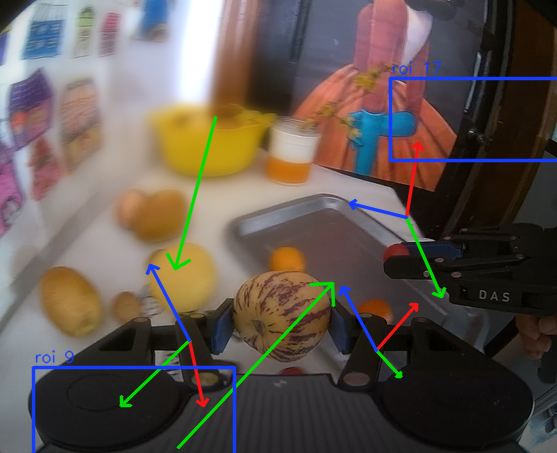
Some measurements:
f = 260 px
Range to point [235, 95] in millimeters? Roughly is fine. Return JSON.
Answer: {"value_mm": 455}
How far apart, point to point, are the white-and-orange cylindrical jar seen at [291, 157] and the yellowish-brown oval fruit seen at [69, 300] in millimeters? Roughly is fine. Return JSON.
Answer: {"value_mm": 354}
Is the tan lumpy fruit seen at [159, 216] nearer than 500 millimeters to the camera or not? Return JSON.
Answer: {"value": true}
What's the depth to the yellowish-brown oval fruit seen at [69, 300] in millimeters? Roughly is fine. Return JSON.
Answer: {"value_mm": 131}
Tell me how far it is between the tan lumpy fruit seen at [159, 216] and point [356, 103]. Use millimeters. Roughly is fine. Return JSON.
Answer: {"value_mm": 653}
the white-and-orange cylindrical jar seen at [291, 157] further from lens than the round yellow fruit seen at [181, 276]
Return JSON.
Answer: {"value": true}
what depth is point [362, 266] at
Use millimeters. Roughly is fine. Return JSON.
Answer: {"value_mm": 285}
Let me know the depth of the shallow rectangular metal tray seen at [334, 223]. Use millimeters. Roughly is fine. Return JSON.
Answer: {"value_mm": 346}
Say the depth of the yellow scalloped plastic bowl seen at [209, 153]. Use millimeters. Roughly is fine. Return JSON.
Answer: {"value_mm": 345}
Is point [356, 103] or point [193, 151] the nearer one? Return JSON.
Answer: {"value": "point [193, 151]"}
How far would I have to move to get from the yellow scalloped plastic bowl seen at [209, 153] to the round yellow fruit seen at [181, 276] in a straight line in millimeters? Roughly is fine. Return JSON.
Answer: {"value_mm": 227}
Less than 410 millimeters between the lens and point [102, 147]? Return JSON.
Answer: {"value": true}
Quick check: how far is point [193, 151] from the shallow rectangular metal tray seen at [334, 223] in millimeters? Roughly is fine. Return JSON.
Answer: {"value_mm": 223}
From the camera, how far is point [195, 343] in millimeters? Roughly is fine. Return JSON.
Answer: {"value_mm": 79}
